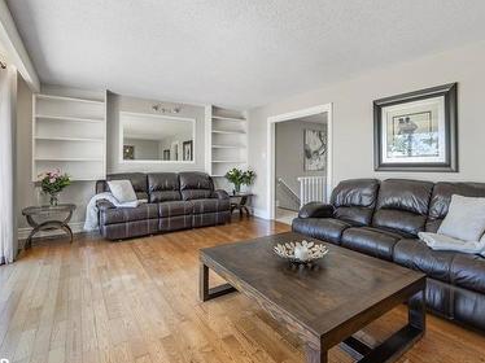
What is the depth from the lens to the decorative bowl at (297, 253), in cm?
184.9
